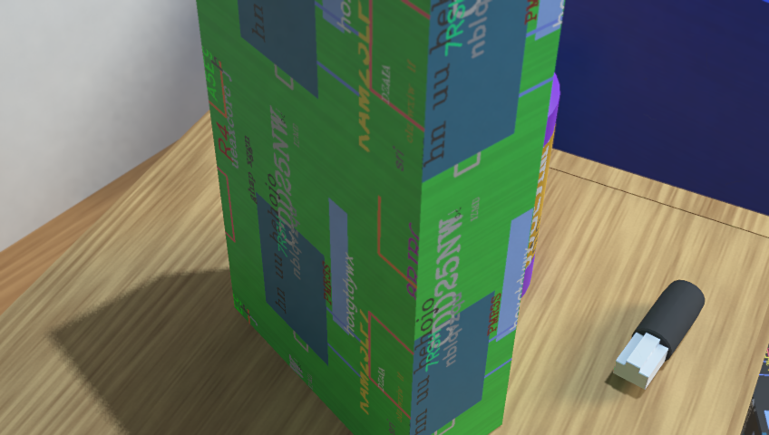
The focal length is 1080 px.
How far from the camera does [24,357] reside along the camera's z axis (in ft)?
1.180

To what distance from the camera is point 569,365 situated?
1.181 feet

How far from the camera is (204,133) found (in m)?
0.446

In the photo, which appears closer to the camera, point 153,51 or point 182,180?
point 182,180

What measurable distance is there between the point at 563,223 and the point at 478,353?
0.121 meters

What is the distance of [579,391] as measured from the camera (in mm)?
352

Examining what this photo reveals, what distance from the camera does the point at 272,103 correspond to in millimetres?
280

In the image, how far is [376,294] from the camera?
281mm

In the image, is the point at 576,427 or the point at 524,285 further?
the point at 524,285

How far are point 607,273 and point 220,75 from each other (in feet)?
0.549

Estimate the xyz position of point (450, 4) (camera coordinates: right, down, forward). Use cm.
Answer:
(1.3, -4.1, 21.0)

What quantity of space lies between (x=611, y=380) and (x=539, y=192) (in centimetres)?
6.7

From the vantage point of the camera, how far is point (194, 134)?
1.463ft

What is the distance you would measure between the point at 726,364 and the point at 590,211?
83mm

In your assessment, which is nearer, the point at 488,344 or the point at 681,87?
the point at 488,344

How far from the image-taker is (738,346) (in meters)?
0.367

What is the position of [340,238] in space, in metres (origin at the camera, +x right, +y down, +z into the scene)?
(-0.012, 0.006, 0.283)

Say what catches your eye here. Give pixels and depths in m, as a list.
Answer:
- plug (659, 333): 0.353 m
